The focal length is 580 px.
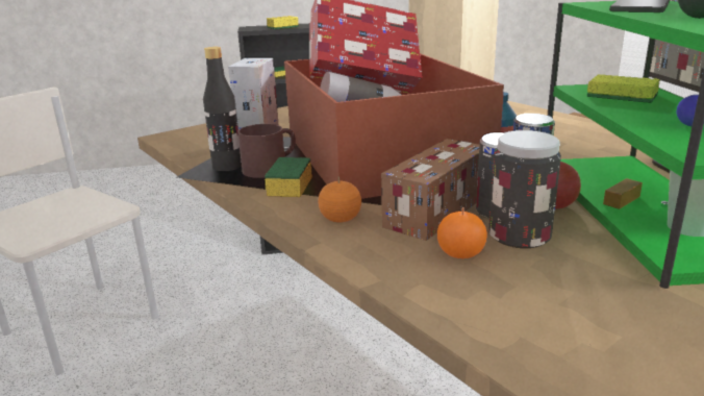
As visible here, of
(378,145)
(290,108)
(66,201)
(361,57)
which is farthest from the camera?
(66,201)

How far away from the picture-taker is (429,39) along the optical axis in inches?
86.29

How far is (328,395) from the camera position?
181.8 centimetres

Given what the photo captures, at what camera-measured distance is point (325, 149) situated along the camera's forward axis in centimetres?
101.6

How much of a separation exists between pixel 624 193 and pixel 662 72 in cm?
42.6

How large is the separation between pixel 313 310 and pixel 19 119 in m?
1.265

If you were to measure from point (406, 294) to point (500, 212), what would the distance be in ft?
0.628

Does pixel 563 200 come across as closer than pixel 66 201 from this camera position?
Yes

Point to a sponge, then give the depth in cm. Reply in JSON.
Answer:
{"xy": [288, 177], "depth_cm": 98.4}

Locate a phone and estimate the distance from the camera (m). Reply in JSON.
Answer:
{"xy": [639, 4], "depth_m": 0.823}

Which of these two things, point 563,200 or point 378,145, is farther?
point 378,145

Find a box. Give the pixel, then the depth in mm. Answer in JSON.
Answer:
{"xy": [365, 43], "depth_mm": 1171}

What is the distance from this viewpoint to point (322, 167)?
1060 mm

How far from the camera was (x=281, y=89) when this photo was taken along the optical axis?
2.541m

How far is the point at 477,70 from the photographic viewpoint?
2.164 m

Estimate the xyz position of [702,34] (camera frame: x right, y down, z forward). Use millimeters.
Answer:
(372, -173, 610)

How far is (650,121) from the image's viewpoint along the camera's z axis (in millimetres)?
805

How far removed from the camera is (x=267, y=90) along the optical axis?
1.206 meters

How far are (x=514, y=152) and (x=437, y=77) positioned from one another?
50.0cm

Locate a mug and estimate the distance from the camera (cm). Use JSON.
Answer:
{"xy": [262, 147], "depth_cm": 106.6}

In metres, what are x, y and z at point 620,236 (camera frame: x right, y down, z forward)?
(0.377, 0.053, 0.810)
